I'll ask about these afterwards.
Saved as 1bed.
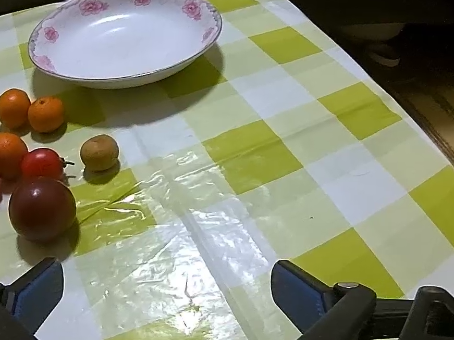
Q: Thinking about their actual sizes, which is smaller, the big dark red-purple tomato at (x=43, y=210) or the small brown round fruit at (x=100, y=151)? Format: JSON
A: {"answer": "small brown round fruit"}
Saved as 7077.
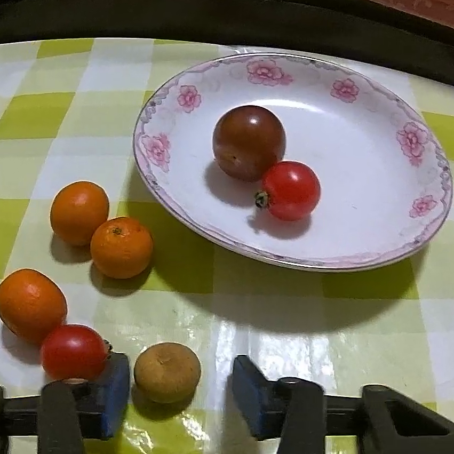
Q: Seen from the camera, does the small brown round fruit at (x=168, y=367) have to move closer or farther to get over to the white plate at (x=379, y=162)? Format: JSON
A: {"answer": "farther"}
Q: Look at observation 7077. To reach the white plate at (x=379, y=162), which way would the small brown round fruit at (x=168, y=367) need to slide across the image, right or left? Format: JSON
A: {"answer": "right"}
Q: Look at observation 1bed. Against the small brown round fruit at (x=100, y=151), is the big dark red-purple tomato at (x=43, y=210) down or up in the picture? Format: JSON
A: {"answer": "down"}
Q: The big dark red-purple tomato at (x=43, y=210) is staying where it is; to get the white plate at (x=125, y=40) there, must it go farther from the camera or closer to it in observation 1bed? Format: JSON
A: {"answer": "closer"}
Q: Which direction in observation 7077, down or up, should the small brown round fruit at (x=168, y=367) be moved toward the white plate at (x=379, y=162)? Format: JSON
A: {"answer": "up"}
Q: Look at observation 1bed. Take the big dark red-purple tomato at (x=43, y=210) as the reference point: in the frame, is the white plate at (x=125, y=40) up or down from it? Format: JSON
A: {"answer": "up"}
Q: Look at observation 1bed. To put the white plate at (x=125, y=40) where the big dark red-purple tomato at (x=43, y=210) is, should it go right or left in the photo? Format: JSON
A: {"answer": "left"}
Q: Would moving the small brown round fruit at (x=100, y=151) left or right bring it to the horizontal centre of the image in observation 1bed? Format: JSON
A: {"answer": "right"}
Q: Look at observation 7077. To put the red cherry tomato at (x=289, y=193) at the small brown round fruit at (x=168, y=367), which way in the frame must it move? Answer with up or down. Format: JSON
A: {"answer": "down"}
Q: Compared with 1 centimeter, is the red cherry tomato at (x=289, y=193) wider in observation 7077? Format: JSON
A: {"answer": true}
